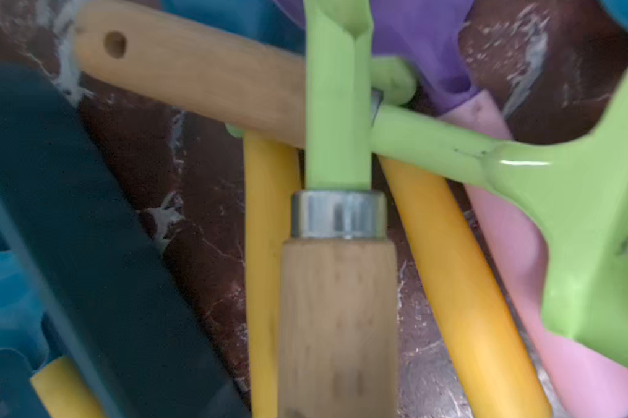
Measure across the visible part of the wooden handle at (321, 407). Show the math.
Real span ≈ 2.1 cm
Edges: (279, 407), (396, 407)
Span in the image = 396 - 279 = 117 px
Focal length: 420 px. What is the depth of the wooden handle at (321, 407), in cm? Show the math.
Depth = focal length · real span / span in the image = 420 · 2.1 / 117 = 7.5 cm
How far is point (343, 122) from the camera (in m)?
0.081
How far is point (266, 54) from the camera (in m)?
0.113
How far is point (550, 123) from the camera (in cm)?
14.1
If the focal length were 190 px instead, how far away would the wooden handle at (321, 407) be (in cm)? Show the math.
Depth = focal length · real span / span in the image = 190 · 2.1 / 117 = 3.4 cm
